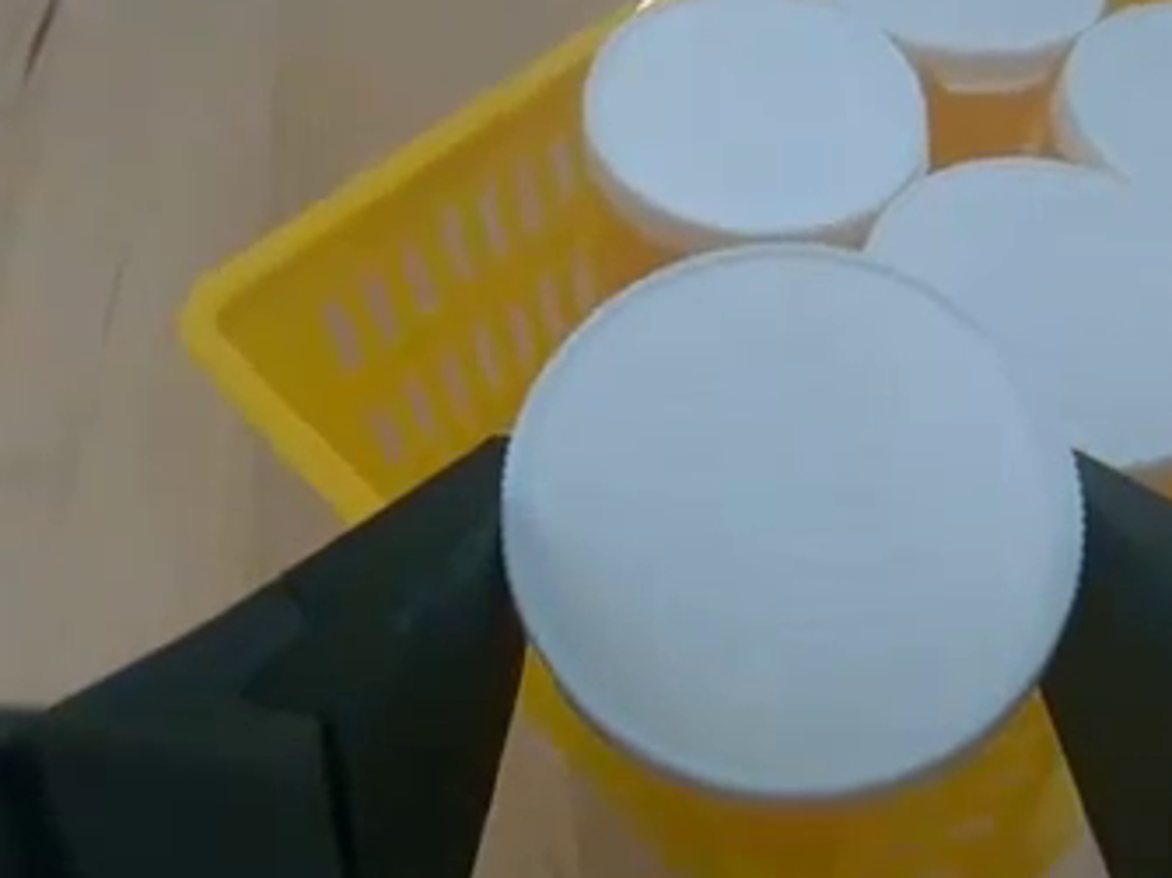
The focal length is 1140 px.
Prompt: Is the white cap at (792,501)'s width under 100 mm?
A) Yes
B) No
Response: A)

Prompt: The basket at (372,330) or the white cap at (792,501): which one is nearer the camera?
A) the basket
B) the white cap
Response: B)

